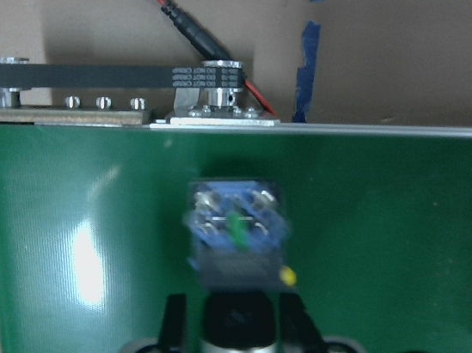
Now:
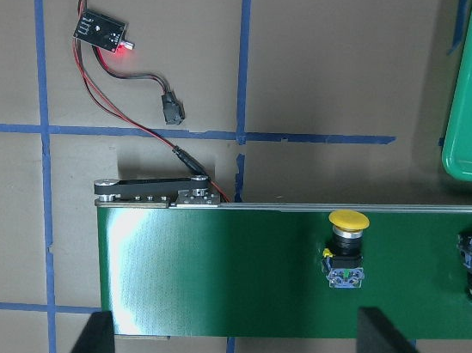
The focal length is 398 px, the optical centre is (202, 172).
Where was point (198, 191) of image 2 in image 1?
[220, 95]
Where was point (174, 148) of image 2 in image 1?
[166, 3]
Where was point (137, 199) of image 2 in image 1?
[72, 105]
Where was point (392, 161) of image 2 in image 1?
out of view
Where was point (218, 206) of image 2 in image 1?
[276, 123]
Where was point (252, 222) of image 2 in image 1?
[362, 163]
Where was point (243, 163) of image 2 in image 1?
[317, 44]
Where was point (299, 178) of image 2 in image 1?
[434, 79]
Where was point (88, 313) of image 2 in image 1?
[1, 341]
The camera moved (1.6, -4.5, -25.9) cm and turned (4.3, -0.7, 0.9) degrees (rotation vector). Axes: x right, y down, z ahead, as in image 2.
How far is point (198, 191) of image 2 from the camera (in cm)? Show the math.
Match in image 1: (220, 95)
Lens distortion: small
Corrected for the turn = (220, 95) rotated by (-4.3, 0.7, -0.9) degrees = (224, 125)
Shift in y = 125 - 191 = -66 px
Pixels from centre = 125 - 172 = -47 px
Depth = (focal length × move down - pixels from centre × move ahead) / shift = (398 × (-4.5) - (-47) × (-25.9)) / (-66) = (-1791 - 1217.3) / (-66) = -3008.3 / (-66) = 45.6 cm
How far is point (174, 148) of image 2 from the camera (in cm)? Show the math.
Match in image 1: (166, 3)
Lens distortion: small
Corrected for the turn = (166, 3) rotated by (-4.3, 0.7, -0.9) degrees = (170, 38)
Shift in y = 38 - 148 = -110 px
Pixels from centre = 38 - 172 = -134 px
Depth = (focal length × move down - pixels from centre × move ahead) / shift = (398 × (-4.5) - (-134) × (-25.9)) / (-110) = (-1791 - 3470.6) / (-110) = -5261.6 / (-110) = 47.8 cm
